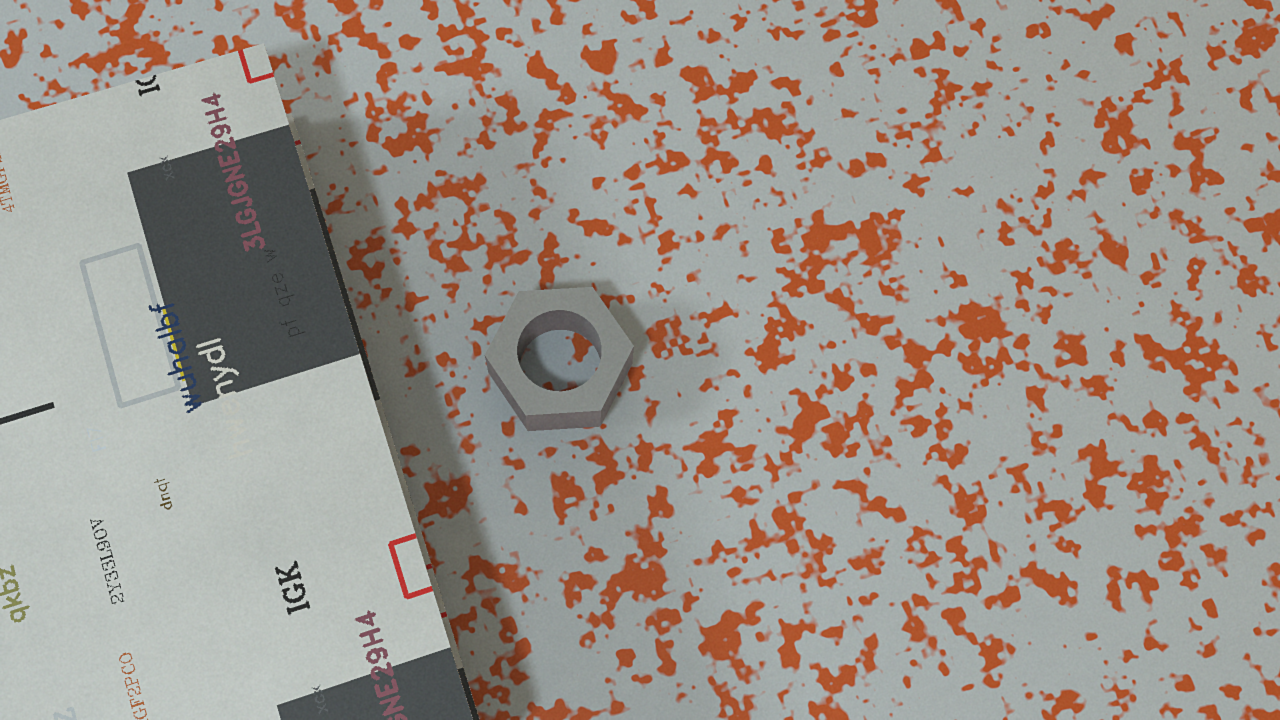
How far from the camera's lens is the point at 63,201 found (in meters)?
0.336

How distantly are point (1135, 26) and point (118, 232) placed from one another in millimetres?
220

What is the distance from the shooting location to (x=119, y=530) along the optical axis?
1.049 feet

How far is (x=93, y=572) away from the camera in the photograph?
318 millimetres

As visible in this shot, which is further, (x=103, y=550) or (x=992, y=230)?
(x=992, y=230)

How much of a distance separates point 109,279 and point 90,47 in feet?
0.248

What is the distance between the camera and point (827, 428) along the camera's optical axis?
0.365 metres

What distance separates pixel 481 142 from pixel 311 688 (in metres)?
0.126

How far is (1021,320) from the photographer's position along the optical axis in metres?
0.372

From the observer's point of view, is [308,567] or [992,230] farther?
[992,230]

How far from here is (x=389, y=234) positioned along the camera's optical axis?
374mm

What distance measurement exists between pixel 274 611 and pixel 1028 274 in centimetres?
17.0

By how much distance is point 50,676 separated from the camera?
31.2 centimetres

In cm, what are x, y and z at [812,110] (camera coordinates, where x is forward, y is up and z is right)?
(38.4, 5.4, 3.7)

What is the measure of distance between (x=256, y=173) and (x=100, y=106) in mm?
33

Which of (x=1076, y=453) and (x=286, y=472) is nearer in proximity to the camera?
(x=286, y=472)

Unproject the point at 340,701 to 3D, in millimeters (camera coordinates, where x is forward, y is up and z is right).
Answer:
(313, -60, -52)

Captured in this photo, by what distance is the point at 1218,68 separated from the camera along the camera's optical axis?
38.9cm

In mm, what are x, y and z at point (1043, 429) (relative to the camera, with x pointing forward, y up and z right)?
(366, -14, 83)

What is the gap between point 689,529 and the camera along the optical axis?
35.8 cm

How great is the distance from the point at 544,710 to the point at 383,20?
152mm
